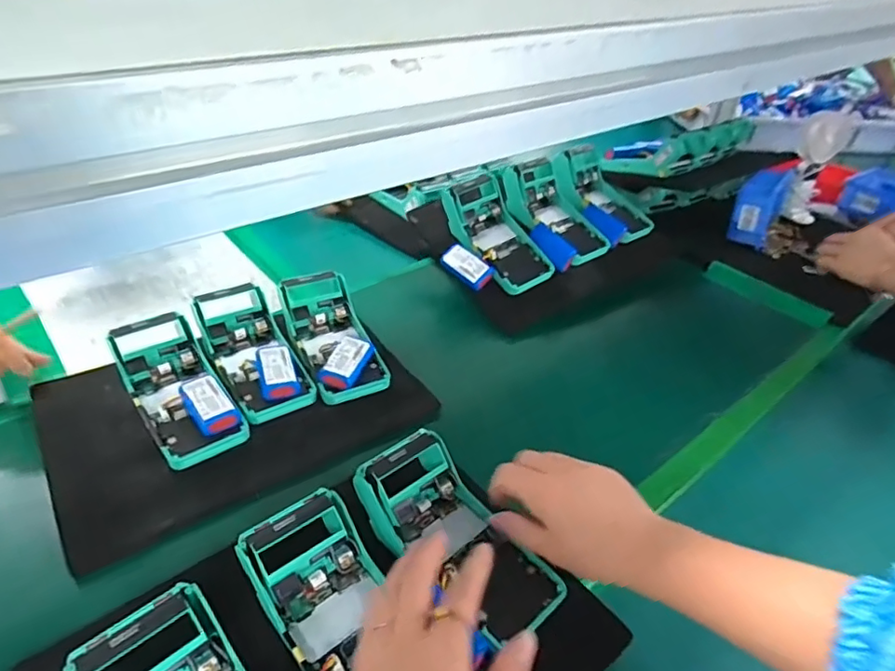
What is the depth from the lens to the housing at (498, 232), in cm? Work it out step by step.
Opposite edges: (456, 180), (527, 290)
Actual span across the view ~ 17.9 cm
Apparent span = sqrt((527 - 456)**2 + (290 - 180)**2) = 131 px
Focal length ~ 560 px
Depth = focal length * actual span / apparent span = 560 * 17.9 / 131 = 76.5 cm
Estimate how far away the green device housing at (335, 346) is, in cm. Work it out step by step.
Opposite edges: (300, 277), (361, 398)
Actual span across the view ~ 15.0 cm
Apparent span = sqrt((361 - 300)**2 + (398 - 277)**2) = 136 px
Depth = focal length * actual span / apparent span = 560 * 15.0 / 136 = 61.8 cm
